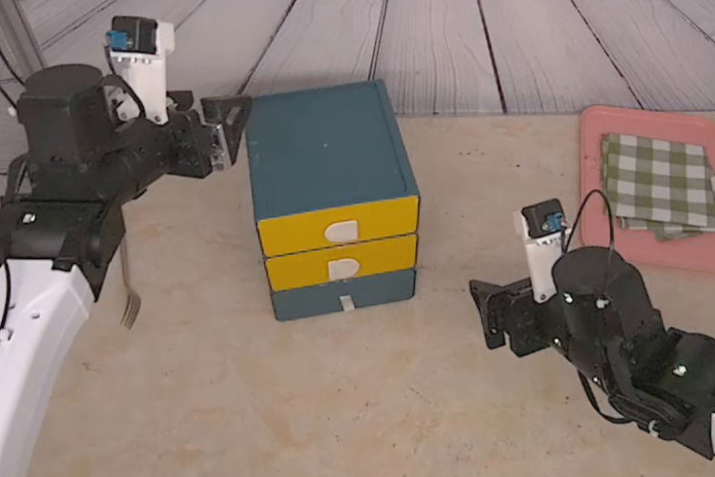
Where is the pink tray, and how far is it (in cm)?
(653, 179), 113.9 cm
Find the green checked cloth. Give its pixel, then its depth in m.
(658, 186), 1.127 m
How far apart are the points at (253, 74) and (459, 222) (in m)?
0.407
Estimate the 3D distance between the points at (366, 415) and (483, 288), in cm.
28.6
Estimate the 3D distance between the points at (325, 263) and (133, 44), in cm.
37.3
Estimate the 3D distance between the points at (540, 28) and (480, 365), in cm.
51.6
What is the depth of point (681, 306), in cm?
101.6
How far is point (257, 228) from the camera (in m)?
0.835
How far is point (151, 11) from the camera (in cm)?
112.2
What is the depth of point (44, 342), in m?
0.483
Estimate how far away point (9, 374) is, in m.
0.463
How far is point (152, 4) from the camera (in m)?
1.108
